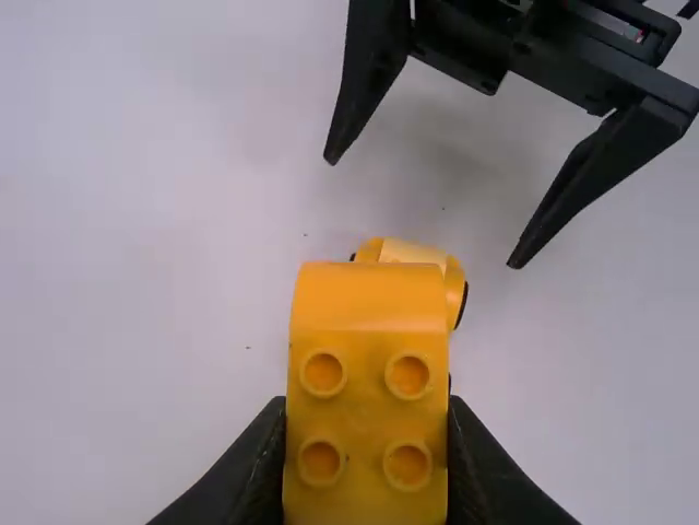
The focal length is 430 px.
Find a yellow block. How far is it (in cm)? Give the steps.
Location: (367, 394)
Endpoints: (288, 393), (447, 395)
Apparent size = √((447 - 288)² + (395 - 393)²) = 159 px
Actual size ≈ 3.2 cm
Distance = focal length · actual size / apparent size = 430 · 3.2 / 159 = 8.7 cm
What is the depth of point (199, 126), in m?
0.278
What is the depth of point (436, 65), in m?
0.223
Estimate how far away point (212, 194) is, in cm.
25.9
